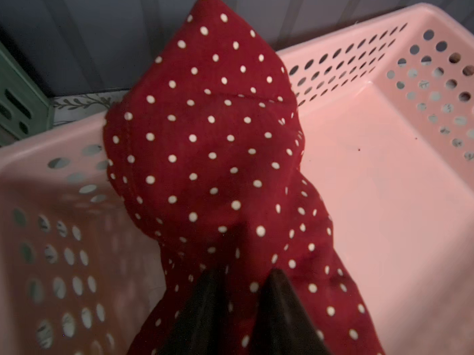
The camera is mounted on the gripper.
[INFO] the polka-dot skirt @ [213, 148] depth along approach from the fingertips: 0.8 inches
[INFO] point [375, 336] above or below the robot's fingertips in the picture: Below
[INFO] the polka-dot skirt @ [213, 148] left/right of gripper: Left
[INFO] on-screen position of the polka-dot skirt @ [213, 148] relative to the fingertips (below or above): Above
